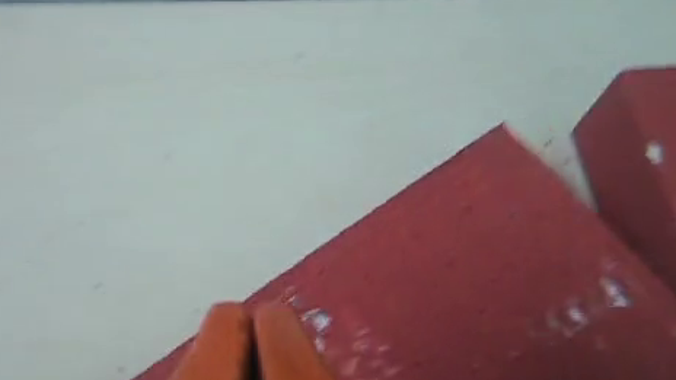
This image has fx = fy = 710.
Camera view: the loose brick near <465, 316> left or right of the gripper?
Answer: right
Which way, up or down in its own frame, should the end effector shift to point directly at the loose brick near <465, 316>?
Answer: down
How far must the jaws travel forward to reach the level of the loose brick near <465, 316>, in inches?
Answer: 4.4
